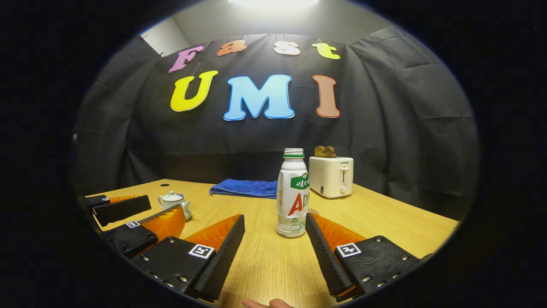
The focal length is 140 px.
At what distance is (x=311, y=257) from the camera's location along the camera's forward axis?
170 millimetres

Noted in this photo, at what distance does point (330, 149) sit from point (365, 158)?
1.036 ft

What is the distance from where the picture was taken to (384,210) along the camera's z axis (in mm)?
284

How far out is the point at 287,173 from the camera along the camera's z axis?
23.8 centimetres

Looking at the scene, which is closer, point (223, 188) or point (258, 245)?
point (258, 245)

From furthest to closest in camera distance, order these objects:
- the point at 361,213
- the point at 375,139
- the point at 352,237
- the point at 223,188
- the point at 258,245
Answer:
the point at 375,139
the point at 223,188
the point at 361,213
the point at 258,245
the point at 352,237

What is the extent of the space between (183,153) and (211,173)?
21.4 centimetres

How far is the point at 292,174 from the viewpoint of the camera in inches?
9.21

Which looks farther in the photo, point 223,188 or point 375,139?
point 375,139

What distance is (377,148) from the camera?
0.630 m

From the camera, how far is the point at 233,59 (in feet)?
2.049

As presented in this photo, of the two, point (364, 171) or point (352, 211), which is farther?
point (364, 171)

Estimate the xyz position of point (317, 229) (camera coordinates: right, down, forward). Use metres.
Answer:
(0.039, 0.076, 0.105)

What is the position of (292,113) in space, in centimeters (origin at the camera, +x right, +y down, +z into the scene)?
(8.8, -24.8, 63.6)

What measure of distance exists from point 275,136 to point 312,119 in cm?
21.6

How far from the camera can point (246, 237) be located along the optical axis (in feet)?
0.782

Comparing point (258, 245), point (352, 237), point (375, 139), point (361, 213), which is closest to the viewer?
point (352, 237)

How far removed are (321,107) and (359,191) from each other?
509 mm

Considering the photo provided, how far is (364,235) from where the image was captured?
0.662ft

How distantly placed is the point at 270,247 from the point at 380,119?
2.954 feet

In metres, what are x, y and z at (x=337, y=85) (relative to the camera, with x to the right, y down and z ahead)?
(0.375, -0.483, 0.641)

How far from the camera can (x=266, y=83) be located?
62.6 cm

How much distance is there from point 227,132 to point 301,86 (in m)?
0.480
